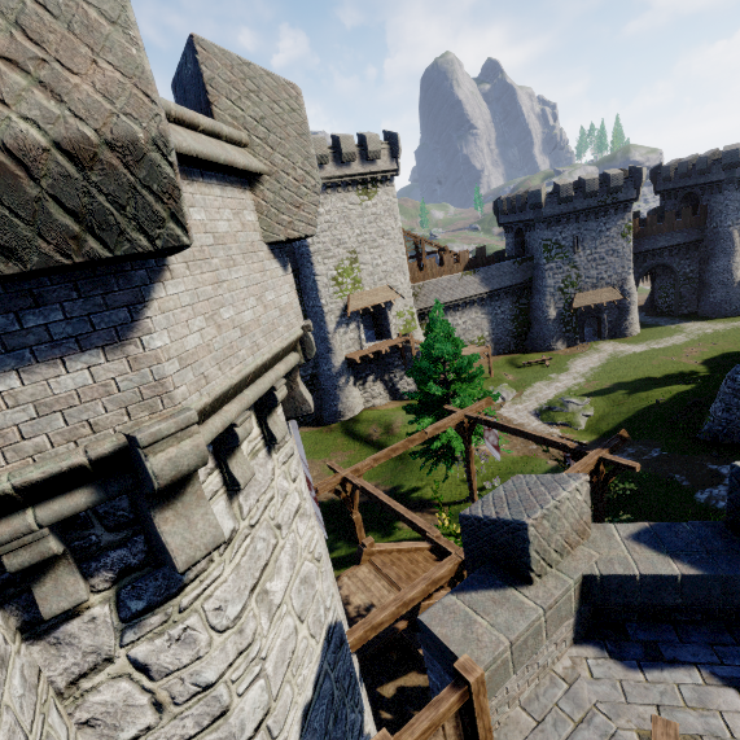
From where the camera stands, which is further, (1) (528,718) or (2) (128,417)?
(1) (528,718)

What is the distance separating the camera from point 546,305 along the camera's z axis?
45.7 metres

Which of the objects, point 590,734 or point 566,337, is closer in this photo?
point 590,734

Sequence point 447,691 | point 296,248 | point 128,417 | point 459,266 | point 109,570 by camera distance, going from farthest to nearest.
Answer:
point 459,266 > point 296,248 > point 447,691 > point 109,570 > point 128,417

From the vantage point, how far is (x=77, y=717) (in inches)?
144

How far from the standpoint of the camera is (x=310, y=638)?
627 cm

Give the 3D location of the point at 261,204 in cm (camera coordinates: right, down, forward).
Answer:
(-137, -208, 520)

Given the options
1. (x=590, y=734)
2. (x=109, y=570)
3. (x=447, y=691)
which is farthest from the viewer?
(x=590, y=734)

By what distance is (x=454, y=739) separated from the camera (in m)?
4.31

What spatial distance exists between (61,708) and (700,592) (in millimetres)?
6925

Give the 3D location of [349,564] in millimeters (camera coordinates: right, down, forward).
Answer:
(-1038, 9491, 20141)

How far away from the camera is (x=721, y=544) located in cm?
537

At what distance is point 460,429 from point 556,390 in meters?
22.5

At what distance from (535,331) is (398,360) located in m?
17.7

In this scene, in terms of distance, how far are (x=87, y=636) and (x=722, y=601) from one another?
6986 millimetres

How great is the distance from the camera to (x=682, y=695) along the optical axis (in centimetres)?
477

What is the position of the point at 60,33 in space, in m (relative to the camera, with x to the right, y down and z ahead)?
(-1.60, -1.74, 2.13)

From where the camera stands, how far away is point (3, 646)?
9.87 ft

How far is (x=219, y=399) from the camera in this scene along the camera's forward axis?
158 inches

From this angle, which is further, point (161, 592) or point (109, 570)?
point (161, 592)

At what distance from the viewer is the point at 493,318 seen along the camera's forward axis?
1838 inches

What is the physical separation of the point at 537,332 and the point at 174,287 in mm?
48067

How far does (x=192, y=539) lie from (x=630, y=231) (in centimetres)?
5228
